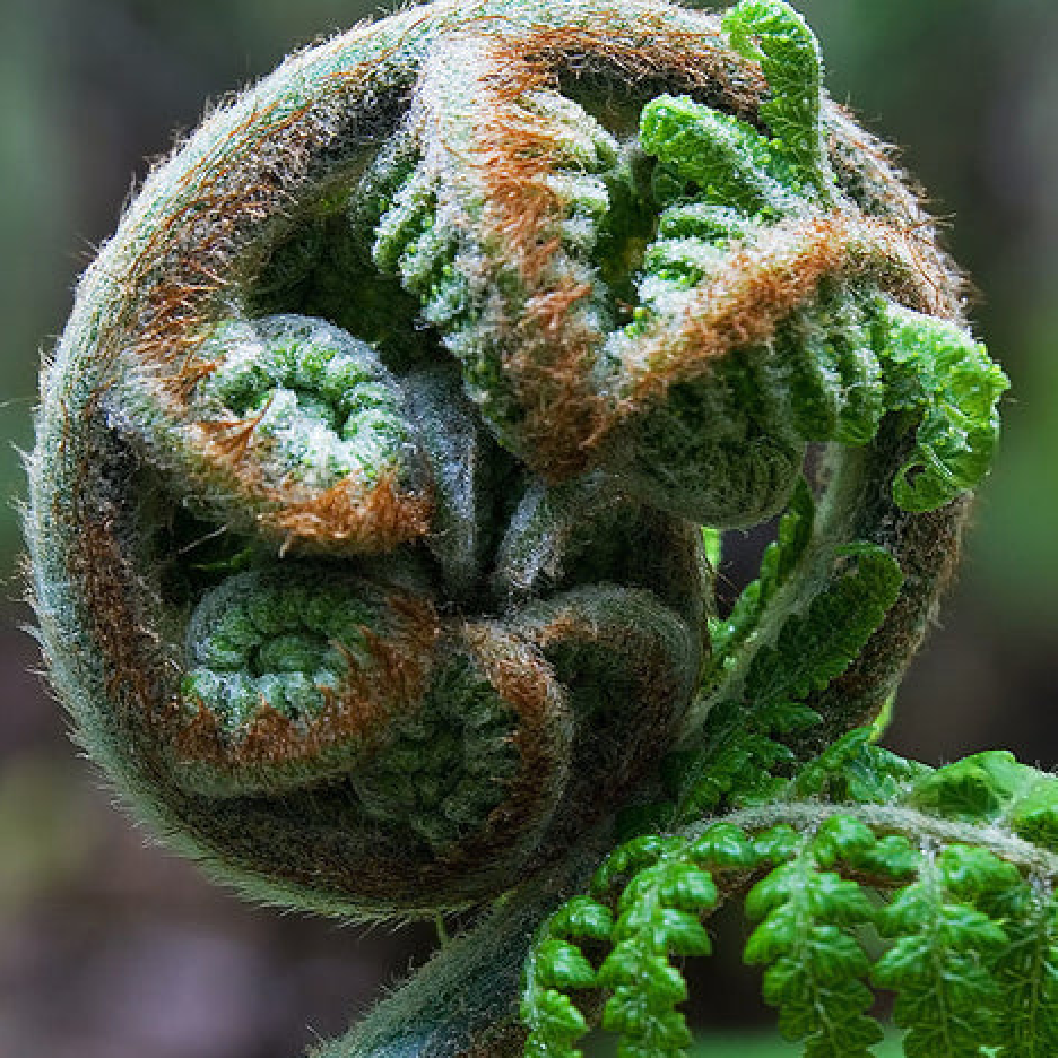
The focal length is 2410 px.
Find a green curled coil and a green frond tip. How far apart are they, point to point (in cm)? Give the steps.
Green curled coil: pixel (496, 444), depth ≈ 13.5 cm
Green frond tip: pixel (939, 405), depth ≈ 13.1 cm
Gap in the image plane ≈ 2.4 cm
Depth gap = 13.5 - 13.1 = 0.4 cm
Straight-line distance = sqrt(gap in the image plane^2 + depth gap^2) = sqrt(2.4^2 + 0.4^2) = 2.4 cm
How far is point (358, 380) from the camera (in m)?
0.132
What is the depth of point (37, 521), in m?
0.135
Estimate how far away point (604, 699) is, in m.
0.139
